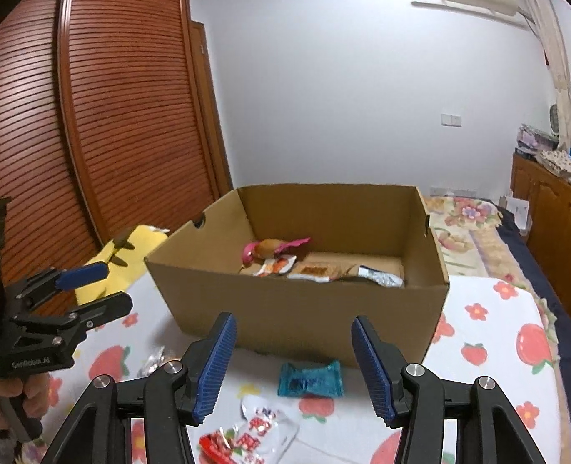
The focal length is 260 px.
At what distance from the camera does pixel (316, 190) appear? 1.3 ft
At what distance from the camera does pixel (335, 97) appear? 5.8 ft
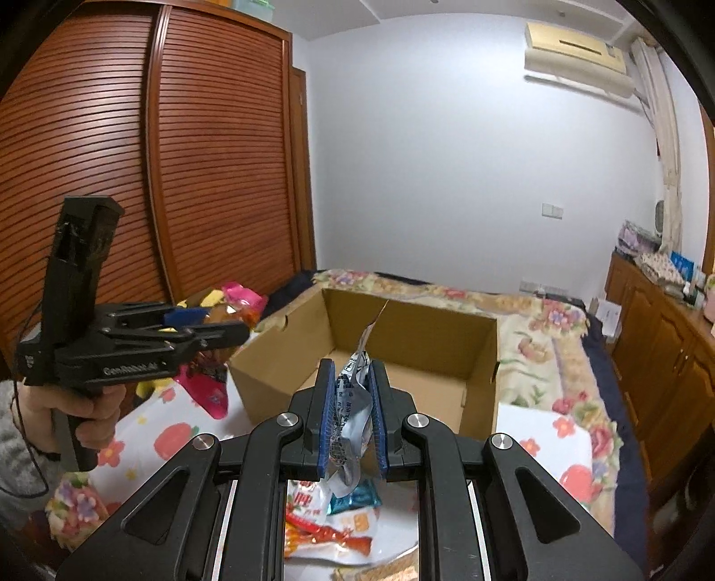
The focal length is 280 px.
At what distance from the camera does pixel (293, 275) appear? 4.6 ft
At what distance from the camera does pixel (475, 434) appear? 0.8 ft
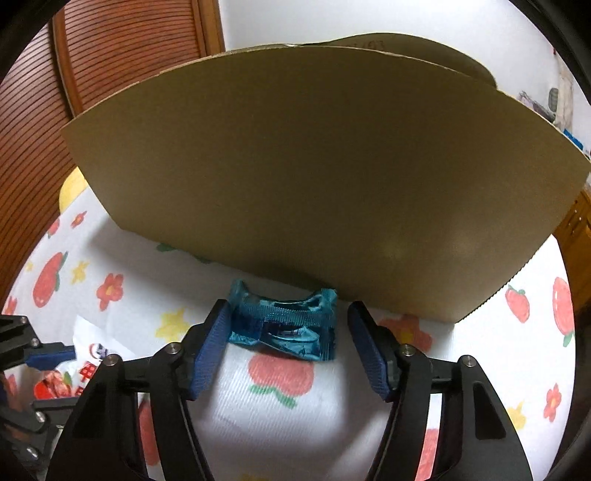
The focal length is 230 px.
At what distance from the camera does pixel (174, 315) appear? 0.4 ft
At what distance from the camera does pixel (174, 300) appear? 0.4 ft
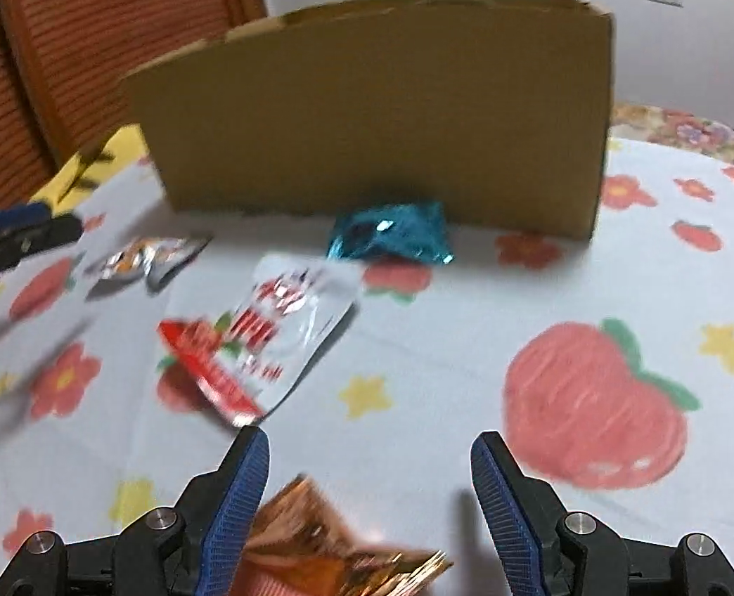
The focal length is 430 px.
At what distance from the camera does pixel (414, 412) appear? 0.5 ft
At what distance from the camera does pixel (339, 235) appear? 0.8 ft
